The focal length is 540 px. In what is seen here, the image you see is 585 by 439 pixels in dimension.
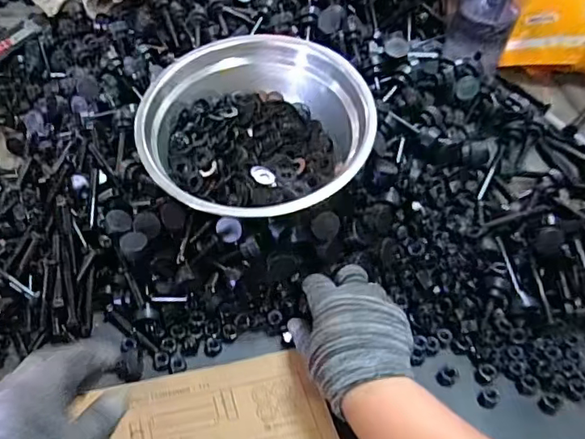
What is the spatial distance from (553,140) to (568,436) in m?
0.385

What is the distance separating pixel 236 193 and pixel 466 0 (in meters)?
0.519

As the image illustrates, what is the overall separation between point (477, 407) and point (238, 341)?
8.66 inches

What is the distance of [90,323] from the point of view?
0.494 meters

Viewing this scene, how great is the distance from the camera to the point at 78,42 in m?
0.728

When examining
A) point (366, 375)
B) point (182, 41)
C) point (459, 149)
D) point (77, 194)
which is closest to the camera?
point (366, 375)

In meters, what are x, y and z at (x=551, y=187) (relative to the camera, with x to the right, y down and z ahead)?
(0.275, -0.027, 0.683)

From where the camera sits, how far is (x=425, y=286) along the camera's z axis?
1.804ft

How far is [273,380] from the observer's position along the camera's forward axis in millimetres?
486

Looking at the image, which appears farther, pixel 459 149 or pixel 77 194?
pixel 459 149

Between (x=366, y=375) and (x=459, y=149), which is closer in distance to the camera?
(x=366, y=375)

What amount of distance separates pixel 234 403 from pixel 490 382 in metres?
0.236

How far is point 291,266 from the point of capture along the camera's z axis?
53.1 centimetres

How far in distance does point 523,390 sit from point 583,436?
56 mm

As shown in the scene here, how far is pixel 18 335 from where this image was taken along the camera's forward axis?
473 millimetres

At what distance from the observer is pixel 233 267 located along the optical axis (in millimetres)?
527

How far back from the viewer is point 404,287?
0.544 metres

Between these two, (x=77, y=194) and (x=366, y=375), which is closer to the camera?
(x=366, y=375)

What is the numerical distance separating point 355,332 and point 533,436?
0.195 m

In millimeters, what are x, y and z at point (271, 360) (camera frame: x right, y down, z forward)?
(-22, 133, 498)

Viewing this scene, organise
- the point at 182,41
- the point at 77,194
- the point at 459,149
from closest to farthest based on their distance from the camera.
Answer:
the point at 77,194
the point at 459,149
the point at 182,41

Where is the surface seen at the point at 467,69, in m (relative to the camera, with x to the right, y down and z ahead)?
(0.196, -0.170, 0.742)

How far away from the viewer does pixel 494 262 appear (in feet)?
1.892
